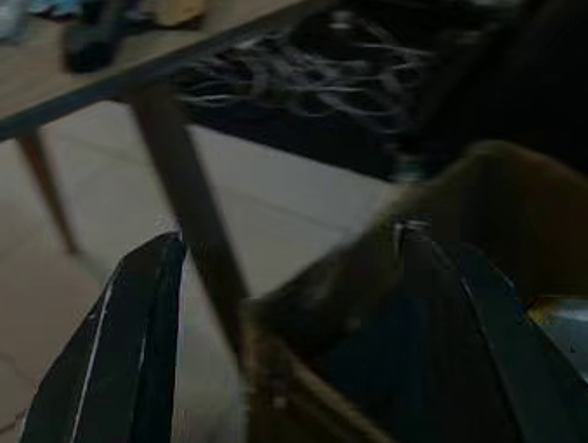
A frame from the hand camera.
more distant: the spot at (517,337) or the spot at (561,287) = The spot at (561,287)
front-most of the spot at (184,198), the spot at (172,278) = The spot at (172,278)
the spot at (444,301) distance from viewpoint = 9.7 cm
spatial distance the spot at (184,198) to the spot at (517,337) = 58.7 cm
camera range to the spot at (465,183) = 60.6 cm
distance camera to the spot at (92,386) = 7.5 cm
